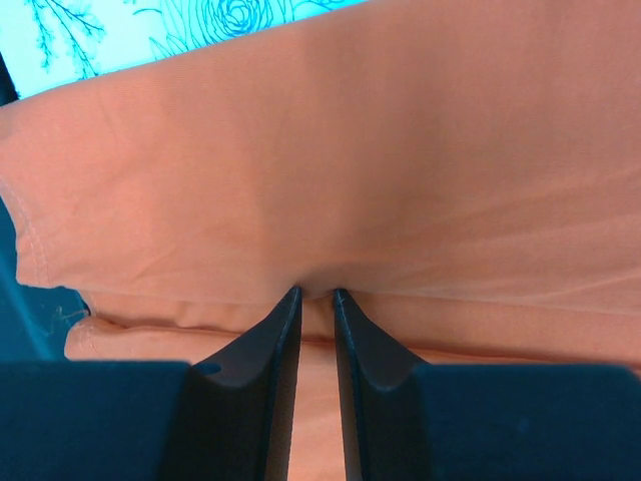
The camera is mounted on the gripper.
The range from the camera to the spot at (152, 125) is 14.6 cm.
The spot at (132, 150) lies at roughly 15.3 cm from the camera.
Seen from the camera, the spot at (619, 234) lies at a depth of 10.9 cm.
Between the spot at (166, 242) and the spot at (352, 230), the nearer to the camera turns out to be the spot at (352, 230).
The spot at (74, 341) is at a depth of 21.3 cm.
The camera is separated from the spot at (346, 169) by 12.8 cm.
